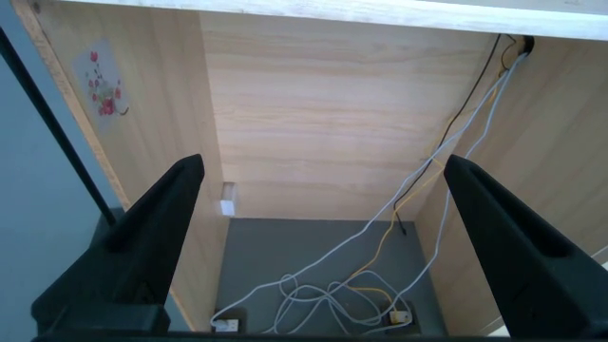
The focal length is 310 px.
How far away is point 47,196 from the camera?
1.241 metres

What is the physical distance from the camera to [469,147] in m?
0.982

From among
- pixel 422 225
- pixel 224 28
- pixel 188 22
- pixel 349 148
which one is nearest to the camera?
pixel 188 22

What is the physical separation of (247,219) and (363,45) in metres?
0.776

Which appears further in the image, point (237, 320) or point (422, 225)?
point (422, 225)

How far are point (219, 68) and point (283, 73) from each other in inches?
6.38

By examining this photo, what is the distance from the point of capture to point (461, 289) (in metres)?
1.030

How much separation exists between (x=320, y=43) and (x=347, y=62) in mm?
87

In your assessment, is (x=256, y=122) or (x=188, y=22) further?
(x=256, y=122)

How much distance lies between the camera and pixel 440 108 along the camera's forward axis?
3.073 ft

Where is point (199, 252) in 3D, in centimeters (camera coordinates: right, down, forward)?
(-26.3, 16.9, 80.0)

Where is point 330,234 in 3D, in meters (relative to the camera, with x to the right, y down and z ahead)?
(0.099, 0.196, 1.260)

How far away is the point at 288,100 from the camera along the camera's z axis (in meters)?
0.890

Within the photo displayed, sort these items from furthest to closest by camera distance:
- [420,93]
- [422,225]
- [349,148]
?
[422,225] → [349,148] → [420,93]

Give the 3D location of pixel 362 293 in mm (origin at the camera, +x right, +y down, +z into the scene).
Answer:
(203, 383, 1138)

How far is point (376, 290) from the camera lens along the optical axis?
114.7 cm

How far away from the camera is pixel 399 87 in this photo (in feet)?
2.893

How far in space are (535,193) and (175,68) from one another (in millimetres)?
831

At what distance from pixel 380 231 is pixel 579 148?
0.728 meters

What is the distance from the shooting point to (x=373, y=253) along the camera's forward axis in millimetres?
1230

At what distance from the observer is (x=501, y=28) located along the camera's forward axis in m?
0.195

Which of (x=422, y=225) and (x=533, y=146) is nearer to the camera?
(x=533, y=146)

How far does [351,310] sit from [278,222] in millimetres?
417
